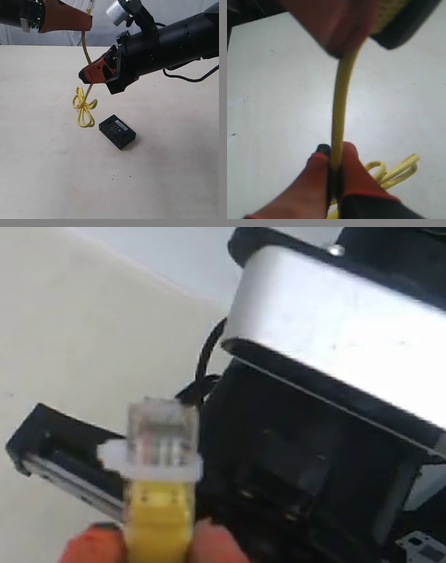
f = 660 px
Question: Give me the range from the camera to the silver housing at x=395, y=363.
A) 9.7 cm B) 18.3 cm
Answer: B

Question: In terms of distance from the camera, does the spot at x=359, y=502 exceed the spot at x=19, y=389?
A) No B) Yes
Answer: A

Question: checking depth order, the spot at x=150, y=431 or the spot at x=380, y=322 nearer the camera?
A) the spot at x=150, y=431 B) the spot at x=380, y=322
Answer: A

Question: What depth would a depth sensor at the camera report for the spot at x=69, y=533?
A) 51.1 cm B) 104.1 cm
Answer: A

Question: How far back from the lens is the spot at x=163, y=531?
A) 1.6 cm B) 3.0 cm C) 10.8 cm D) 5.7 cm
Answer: C

